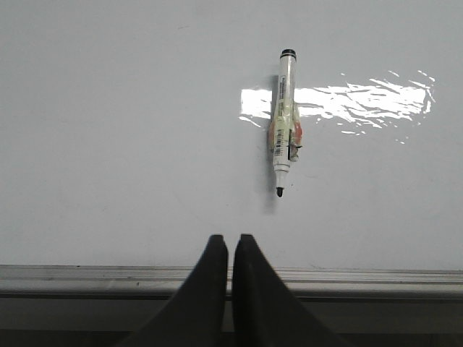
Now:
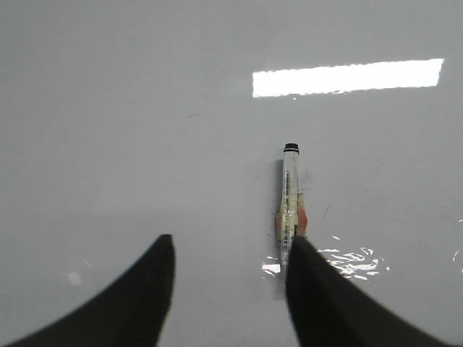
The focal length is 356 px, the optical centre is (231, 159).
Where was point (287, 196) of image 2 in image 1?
[282, 100]
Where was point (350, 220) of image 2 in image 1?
[348, 138]
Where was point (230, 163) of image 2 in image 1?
[221, 74]
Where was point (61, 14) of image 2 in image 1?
out of view
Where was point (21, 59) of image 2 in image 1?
out of view
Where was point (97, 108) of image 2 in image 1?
[81, 10]
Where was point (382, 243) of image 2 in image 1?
[382, 162]
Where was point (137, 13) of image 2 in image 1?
out of view
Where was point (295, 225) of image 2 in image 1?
[290, 130]
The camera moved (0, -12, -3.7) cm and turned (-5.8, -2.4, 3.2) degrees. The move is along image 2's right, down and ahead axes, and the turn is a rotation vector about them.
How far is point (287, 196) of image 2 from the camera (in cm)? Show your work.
Same point in image 1: (282, 100)
Lens distortion: small
Without the rotation = (282, 100) rotated by (5.8, 2.4, -3.2) degrees = (294, 58)
Parallax in y = 58 − 196 = -138 px
Pixels from centre = 58 − 159 = -101 px
Depth = (focal length × move down − pixels from centre × move ahead) / parallax = (356 × (-12) − (-101) × (-3.7)) / (-138) = (-4272 − 373.7) / (-138) = -4645.7 / (-138) = 33.7 cm
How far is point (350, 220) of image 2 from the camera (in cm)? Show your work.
Same point in image 1: (348, 138)
Lens distortion: small
Without the rotation = (348, 138) rotated by (5.8, 2.4, -3.2) degrees = (364, 94)
Parallax in y = 94 − 220 = -126 px
Pixels from centre = 94 − 159 = -65 px
Depth = (focal length × move down − pixels from centre × move ahead) / parallax = (356 × (-12) − (-65) × (-3.7)) / (-126) = (-4272 − 240.5) / (-126) = -4512.5 / (-126) = 35.8 cm
